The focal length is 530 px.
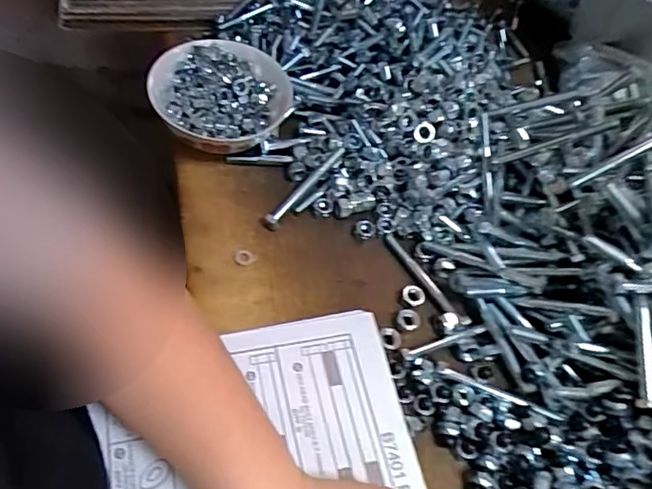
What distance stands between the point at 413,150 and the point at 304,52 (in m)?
0.166

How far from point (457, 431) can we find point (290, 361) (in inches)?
5.34

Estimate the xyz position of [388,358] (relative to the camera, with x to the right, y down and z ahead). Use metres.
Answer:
(0.050, 0.092, 0.432)

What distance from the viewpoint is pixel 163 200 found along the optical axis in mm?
1079

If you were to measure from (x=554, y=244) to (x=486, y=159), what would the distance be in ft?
0.331

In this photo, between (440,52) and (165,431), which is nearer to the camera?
(165,431)

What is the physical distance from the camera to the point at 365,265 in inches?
19.10

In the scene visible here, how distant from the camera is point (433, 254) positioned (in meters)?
0.491

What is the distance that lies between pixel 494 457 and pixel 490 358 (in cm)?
8.4

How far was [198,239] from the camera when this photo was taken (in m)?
0.466

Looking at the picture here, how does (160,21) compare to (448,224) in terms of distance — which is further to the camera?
(160,21)

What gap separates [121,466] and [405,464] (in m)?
0.198

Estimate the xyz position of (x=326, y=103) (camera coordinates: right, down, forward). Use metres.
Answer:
(0.000, -0.150, 0.566)

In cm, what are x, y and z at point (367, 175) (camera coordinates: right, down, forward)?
(3.9, -6.6, 51.1)

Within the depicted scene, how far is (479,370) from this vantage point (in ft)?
1.456

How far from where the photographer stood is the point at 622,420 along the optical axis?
403 millimetres

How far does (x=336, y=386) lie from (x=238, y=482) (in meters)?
0.124

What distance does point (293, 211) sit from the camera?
1.635ft

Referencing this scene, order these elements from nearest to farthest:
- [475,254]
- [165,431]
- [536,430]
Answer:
[165,431] < [536,430] < [475,254]

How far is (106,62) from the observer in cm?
87.4

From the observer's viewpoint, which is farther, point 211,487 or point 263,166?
point 263,166

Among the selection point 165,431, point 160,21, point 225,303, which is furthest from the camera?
point 160,21

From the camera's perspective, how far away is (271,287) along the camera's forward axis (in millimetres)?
453
